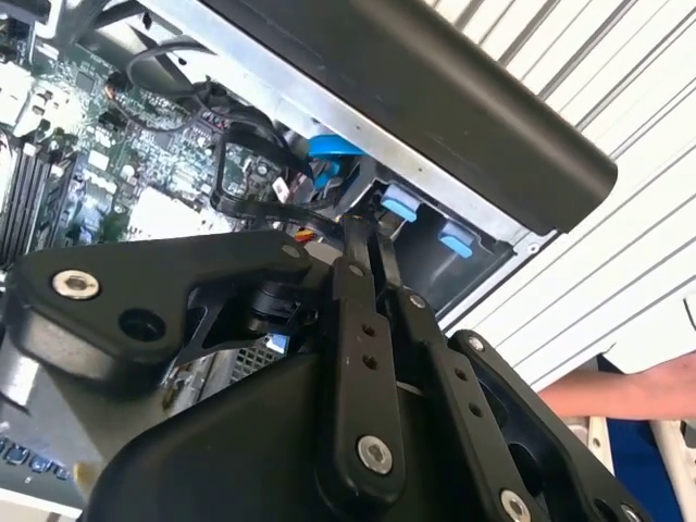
- What's farther from the viewpoint: the computer case at x=435, y=97 or the ribbed table at x=654, y=218? Reply in plain English.
- Of the pair the computer case at x=435, y=97 and the ribbed table at x=654, y=218, the one farther out is the ribbed table.
- What is the depth value of the point at x=259, y=270 in centimetres? Reply in plain English.
- Relative to the camera, the point at x=259, y=270 sits at a depth of 10.0 cm.
- How distant is the ribbed table at x=654, y=218 from the computer case at x=435, y=97 in centimetres? Reply in plain English.
- Taking depth into account, the computer case at x=435, y=97 and the ribbed table at x=654, y=218 are 31.2 cm apart.
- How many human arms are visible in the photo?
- One arm
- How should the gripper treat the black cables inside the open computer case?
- It should move them gently and avoid pulling sharply on them, so that their connections are not damaged.
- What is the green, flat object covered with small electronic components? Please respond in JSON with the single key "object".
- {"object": "circuit board"}
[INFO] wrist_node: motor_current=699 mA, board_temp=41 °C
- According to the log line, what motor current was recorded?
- 699 mA
